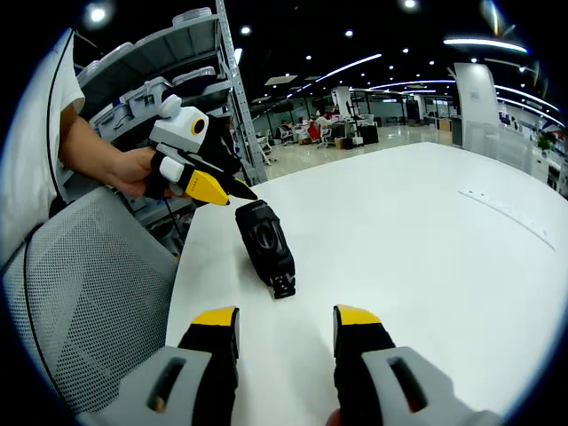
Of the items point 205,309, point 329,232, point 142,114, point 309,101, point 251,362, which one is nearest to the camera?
point 251,362

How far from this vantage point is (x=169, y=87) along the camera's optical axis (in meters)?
0.800

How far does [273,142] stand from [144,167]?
6.164 m

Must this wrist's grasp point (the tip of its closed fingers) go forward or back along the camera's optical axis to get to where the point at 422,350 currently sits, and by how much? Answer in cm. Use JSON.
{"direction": "back", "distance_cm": 2.7}

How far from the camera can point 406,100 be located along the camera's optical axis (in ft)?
15.005

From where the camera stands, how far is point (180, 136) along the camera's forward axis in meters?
0.204

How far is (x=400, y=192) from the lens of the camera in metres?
0.343

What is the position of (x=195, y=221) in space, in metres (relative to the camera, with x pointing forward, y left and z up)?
(0.456, 0.242, -0.005)

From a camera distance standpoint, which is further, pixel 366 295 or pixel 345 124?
pixel 345 124

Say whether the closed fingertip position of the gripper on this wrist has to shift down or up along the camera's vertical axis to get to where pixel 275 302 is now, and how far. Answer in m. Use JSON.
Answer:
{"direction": "down", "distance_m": 0.029}

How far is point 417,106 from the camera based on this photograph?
4.447 metres

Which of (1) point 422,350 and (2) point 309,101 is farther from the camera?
(2) point 309,101

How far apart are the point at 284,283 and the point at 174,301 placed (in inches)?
6.47

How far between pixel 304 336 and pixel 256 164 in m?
0.957

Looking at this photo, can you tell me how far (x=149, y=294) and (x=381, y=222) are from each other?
0.370 m

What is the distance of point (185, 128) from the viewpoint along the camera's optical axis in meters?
0.205

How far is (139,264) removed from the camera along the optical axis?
21.4 cm

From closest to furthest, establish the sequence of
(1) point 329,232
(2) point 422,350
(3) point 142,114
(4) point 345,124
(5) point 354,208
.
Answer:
(2) point 422,350, (1) point 329,232, (5) point 354,208, (3) point 142,114, (4) point 345,124

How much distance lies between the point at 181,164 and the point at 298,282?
189 mm

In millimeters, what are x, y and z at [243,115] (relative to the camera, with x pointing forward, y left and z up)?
(865, 231, 546)

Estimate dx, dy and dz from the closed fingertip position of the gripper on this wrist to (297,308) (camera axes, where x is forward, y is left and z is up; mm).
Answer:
(54, -7, -31)

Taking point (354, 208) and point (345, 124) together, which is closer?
point (354, 208)

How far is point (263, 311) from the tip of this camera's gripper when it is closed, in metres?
0.075

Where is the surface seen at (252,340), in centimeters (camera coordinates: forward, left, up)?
(15.4, 3.4, -11.8)

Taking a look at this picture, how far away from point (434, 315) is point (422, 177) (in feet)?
1.288

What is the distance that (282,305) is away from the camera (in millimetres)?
186

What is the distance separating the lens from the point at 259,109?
5484mm
